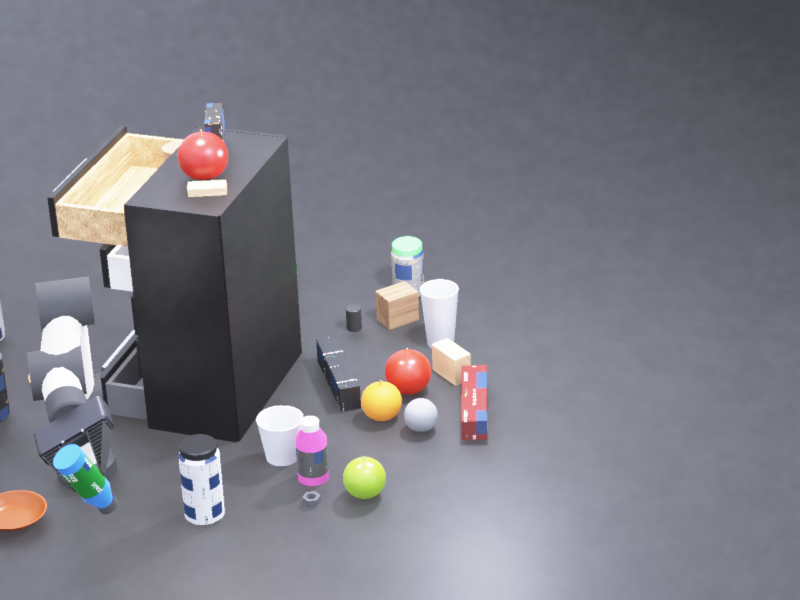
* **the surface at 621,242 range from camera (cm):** 422
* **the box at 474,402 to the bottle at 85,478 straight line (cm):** 83
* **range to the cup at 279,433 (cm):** 353
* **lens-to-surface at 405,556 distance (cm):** 335
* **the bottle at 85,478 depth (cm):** 307
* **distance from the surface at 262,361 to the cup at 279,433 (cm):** 21
